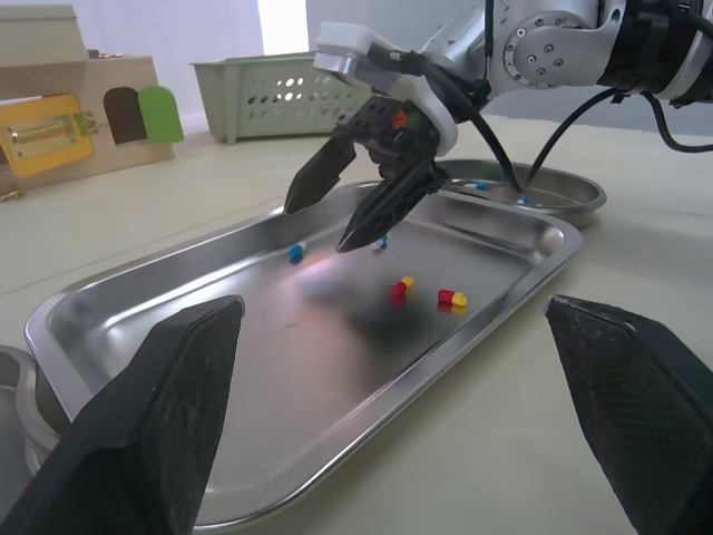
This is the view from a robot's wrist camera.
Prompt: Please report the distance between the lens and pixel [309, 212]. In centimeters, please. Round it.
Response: That's 36 cm.

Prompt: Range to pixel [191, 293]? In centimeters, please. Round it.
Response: 28 cm from the camera.

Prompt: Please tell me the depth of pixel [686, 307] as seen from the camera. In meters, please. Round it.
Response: The depth is 0.25 m.

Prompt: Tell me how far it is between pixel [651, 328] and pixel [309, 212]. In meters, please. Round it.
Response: Around 0.30 m.

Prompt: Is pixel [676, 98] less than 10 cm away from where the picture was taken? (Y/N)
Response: N

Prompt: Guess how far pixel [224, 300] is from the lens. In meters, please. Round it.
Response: 0.09 m.

